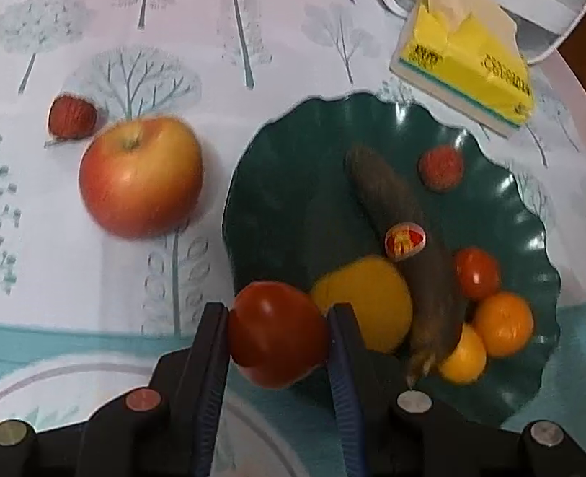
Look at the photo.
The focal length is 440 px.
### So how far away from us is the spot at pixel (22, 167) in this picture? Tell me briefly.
9.1 in or so.

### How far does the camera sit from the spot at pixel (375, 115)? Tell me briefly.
Approximately 12.3 in.

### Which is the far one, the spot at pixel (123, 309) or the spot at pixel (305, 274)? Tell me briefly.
the spot at pixel (305, 274)

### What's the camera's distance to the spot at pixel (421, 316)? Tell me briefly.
Roughly 8.7 in from the viewpoint.

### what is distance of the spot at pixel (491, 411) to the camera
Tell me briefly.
The depth is 9.2 in.

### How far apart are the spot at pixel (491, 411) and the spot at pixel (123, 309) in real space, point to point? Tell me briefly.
It's about 8.6 in.

